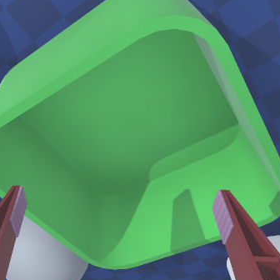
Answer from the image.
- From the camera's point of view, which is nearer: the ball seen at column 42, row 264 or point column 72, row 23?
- point column 72, row 23
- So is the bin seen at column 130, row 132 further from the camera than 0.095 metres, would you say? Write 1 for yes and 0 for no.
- 1
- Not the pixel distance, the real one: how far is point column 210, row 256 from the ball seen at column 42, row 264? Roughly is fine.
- 18 centimetres
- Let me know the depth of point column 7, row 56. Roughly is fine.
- 15 centimetres
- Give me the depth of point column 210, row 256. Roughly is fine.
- 30 centimetres
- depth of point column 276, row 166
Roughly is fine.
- 14 centimetres
